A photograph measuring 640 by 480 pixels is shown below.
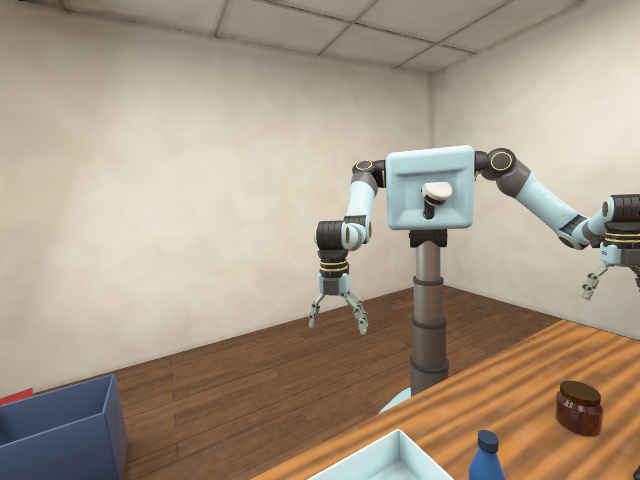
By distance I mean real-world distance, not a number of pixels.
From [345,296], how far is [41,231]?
251.8 centimetres

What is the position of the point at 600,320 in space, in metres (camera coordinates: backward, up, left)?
(-2.553, -0.694, -2.417)

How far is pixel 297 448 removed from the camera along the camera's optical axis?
1.566m

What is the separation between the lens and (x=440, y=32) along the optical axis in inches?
107.06

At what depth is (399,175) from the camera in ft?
3.670

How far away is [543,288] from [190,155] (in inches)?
139.05

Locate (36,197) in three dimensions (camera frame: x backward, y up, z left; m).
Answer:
(-2.091, 0.300, 2.001)

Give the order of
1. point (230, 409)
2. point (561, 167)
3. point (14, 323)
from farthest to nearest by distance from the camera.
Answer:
1. point (561, 167)
2. point (14, 323)
3. point (230, 409)

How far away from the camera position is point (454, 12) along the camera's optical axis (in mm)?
2417

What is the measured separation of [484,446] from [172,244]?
8.415 feet

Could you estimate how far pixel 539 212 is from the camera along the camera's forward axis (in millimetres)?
1019

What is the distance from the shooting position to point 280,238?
2.996 metres

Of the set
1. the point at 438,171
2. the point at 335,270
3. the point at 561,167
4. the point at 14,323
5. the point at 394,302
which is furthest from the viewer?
the point at 394,302

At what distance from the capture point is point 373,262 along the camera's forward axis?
11.818 feet

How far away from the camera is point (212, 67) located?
2.535 meters

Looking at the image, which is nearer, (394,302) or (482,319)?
(482,319)

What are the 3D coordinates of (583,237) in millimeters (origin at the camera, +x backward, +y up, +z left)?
(-906, 8, -806)

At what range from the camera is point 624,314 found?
7.911 feet

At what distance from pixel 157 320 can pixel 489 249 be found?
345.3 cm

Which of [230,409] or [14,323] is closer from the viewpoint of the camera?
[230,409]

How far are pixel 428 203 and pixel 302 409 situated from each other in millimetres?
1494

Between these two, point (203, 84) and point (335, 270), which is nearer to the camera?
point (335, 270)

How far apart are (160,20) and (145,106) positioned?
646 mm
